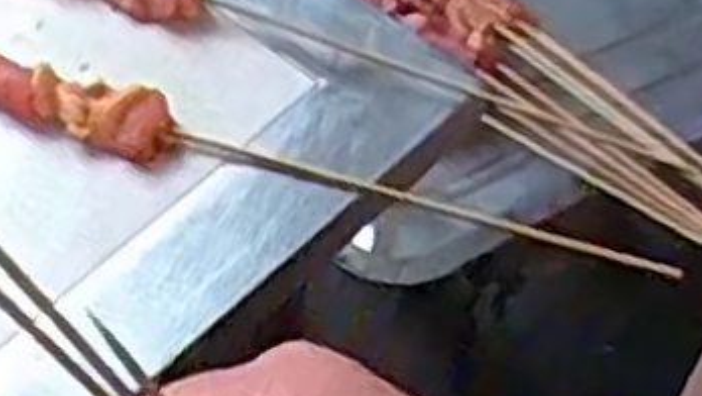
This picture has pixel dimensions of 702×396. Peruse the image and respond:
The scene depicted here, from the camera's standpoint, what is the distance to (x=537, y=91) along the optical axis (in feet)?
2.183

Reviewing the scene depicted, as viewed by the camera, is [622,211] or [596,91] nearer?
[622,211]

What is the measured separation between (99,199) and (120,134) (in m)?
0.021

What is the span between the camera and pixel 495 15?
670mm

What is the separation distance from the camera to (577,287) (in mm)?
613

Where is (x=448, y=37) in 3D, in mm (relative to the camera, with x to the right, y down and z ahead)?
(48, -80, 678)

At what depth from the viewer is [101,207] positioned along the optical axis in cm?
40.0

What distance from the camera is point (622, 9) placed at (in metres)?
0.842

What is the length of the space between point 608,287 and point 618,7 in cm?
28.6

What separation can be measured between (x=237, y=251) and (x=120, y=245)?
1.38 inches

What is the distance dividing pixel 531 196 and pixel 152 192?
0.234 m

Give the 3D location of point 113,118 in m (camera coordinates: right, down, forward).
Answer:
(-0.072, -0.024, 0.402)

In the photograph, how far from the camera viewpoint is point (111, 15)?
1.426ft

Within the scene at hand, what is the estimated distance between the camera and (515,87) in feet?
2.184

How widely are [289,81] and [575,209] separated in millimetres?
205

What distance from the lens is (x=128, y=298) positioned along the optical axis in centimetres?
38.1

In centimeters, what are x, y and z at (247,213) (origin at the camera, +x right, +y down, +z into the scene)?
(-3.1, 0.5, 40.0)

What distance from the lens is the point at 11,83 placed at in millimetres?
406

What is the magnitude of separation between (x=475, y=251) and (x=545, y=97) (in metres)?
0.098
